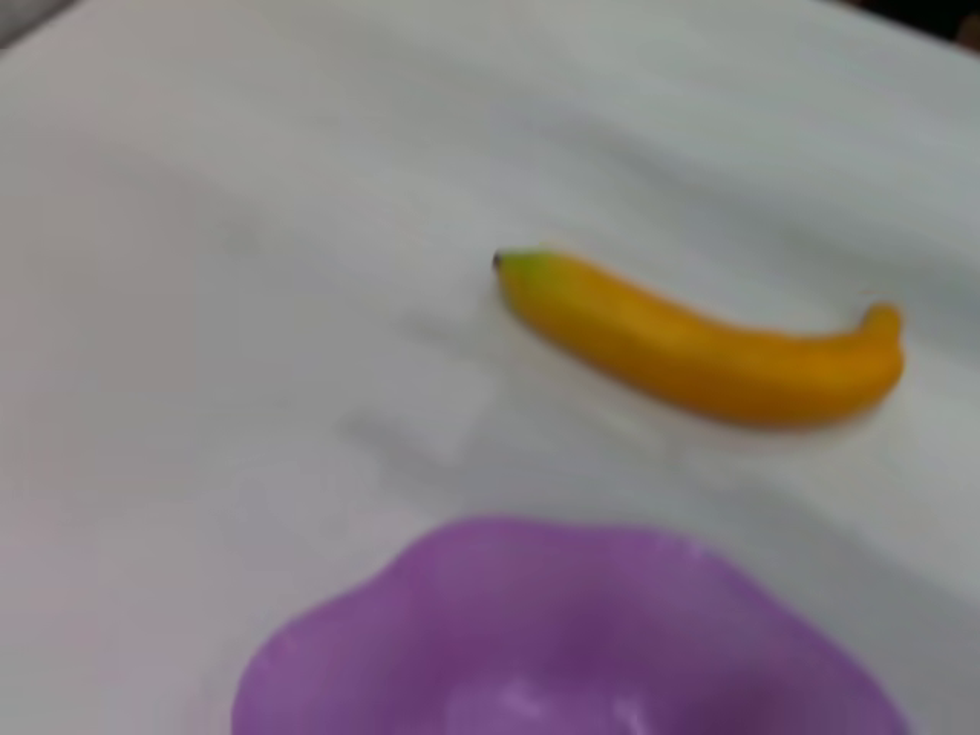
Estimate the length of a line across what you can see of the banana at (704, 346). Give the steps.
Actual size: about 16.4 cm
Edges: (517, 317), (900, 378)
Apparent size = sqrt((900 - 517)^2 + (378 - 317)^2) = 388 px
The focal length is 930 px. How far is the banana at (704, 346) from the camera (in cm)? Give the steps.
Distance = focal length * actual size / apparent size = 930 * 16.4 / 388 = 39.3 cm
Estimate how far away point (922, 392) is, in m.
0.421
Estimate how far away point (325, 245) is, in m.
0.441
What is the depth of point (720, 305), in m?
0.444
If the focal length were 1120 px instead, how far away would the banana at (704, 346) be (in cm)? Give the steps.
Distance = focal length * actual size / apparent size = 1120 * 16.4 / 388 = 47.3 cm
